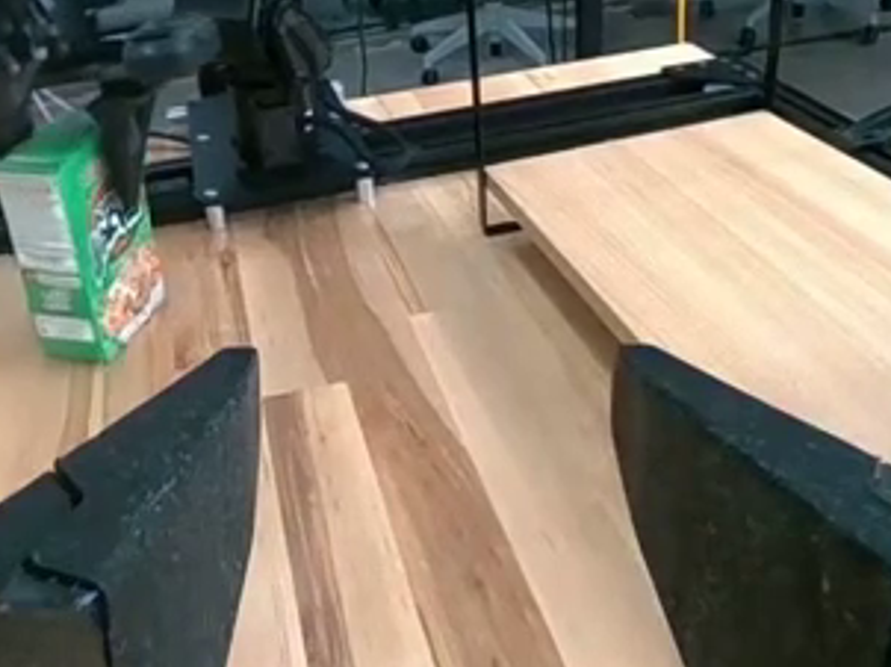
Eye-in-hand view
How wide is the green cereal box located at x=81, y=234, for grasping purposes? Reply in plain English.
A gripper closing on the green cereal box located at x=81, y=234 needs an opening of about 7.8cm.
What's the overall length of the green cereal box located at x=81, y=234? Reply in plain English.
Physically, the green cereal box located at x=81, y=234 is about 13.1cm in length.
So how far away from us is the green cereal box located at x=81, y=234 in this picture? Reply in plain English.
From where the picture was taken, the green cereal box located at x=81, y=234 is about 49.4cm away.
